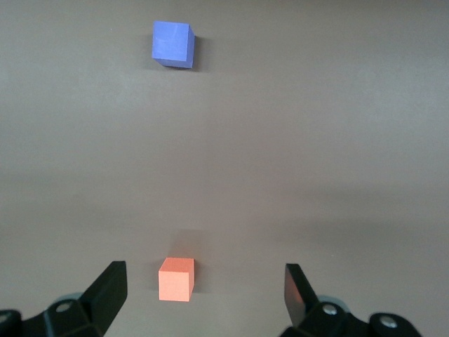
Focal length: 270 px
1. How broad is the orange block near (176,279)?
0.073m.
